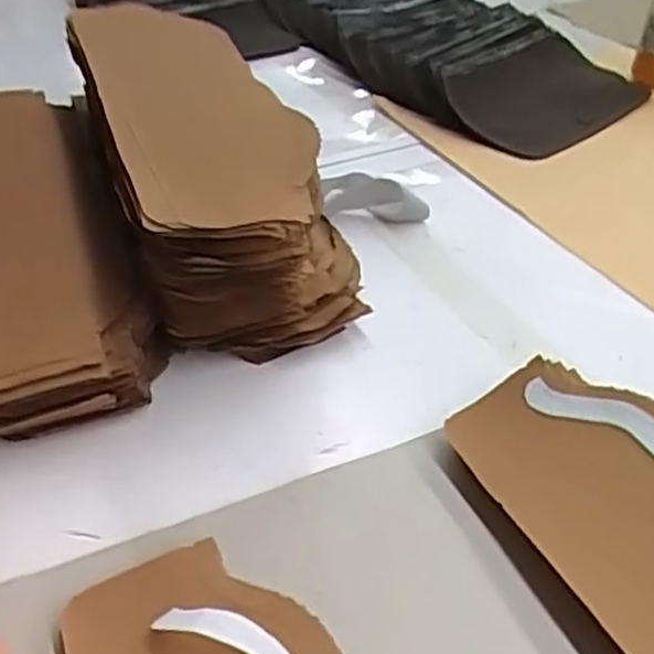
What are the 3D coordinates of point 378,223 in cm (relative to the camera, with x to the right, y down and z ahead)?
(4.4, -8.7, 64.4)

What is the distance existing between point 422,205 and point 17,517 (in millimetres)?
388

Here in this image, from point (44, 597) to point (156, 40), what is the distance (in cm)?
44.2

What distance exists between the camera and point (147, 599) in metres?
0.36

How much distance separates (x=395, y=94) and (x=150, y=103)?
10.87 inches

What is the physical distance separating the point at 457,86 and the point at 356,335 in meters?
0.39

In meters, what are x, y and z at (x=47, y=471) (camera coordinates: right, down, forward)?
(-0.157, 0.081, 0.440)

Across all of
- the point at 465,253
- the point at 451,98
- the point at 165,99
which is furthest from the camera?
the point at 451,98

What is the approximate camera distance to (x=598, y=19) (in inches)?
41.91

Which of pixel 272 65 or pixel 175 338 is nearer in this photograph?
pixel 175 338

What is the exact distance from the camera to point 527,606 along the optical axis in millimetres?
372

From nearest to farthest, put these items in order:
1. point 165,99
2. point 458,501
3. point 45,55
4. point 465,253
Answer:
point 458,501, point 465,253, point 165,99, point 45,55

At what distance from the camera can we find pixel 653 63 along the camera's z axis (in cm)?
84.5

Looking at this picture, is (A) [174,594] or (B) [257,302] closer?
(A) [174,594]

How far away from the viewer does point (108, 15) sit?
2.327 ft

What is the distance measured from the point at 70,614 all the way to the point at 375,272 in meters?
0.32

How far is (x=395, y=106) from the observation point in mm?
803

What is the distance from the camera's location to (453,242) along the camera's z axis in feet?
2.03

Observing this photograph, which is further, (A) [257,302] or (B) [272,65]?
(B) [272,65]

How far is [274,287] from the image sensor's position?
1.566 ft

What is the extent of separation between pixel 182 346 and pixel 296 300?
7.8 centimetres

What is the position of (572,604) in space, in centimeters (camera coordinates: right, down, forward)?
(11.3, 12.7, 36.3)

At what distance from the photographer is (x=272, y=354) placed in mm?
507
